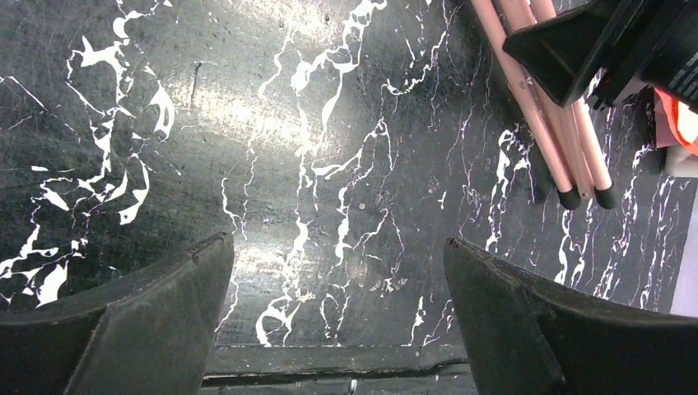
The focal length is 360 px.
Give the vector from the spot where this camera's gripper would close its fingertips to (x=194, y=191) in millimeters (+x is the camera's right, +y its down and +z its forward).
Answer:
(-86, -23, 62)

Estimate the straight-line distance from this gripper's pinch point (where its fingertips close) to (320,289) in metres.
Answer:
0.122

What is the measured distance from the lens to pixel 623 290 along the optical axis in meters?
0.513

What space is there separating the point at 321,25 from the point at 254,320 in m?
0.204

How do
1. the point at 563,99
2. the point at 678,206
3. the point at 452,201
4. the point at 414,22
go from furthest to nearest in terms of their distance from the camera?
1. the point at 678,206
2. the point at 452,201
3. the point at 414,22
4. the point at 563,99

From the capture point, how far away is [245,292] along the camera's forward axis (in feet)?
0.767

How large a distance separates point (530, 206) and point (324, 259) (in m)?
0.247

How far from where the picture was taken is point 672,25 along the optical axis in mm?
190

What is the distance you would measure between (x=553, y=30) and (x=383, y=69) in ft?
0.402

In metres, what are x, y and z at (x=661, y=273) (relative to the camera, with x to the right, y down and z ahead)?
(0.523, 0.119, 0.576)

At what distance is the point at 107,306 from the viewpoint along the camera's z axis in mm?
74

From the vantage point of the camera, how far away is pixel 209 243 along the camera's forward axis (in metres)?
0.130

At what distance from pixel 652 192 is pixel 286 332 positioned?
1.914 feet

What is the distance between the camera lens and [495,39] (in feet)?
0.992

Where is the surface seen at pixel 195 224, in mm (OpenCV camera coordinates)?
(-89, 14, 214)

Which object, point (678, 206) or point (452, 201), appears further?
point (678, 206)

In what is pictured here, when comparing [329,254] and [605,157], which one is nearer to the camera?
[329,254]

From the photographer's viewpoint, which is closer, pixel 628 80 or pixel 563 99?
pixel 628 80

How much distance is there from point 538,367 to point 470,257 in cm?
4.6

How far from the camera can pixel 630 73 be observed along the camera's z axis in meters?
0.214

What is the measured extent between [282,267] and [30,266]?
0.443 feet

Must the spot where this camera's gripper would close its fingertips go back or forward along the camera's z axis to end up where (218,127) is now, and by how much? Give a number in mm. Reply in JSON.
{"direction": "forward", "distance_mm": 65}

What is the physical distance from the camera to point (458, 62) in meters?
0.304

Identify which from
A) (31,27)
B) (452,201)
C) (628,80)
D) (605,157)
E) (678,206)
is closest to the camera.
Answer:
(31,27)

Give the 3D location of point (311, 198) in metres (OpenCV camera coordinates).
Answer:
(-0.022, -0.002, 0.250)

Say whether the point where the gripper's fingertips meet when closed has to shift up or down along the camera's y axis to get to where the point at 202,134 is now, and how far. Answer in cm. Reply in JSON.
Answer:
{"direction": "up", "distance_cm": 5.7}

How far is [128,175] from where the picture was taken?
194 mm
